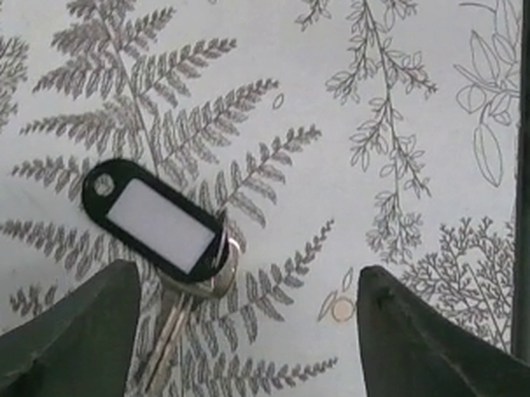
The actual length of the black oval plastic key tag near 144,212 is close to 5 cm.
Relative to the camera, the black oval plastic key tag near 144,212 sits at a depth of 20 cm.
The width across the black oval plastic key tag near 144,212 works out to 2 cm.
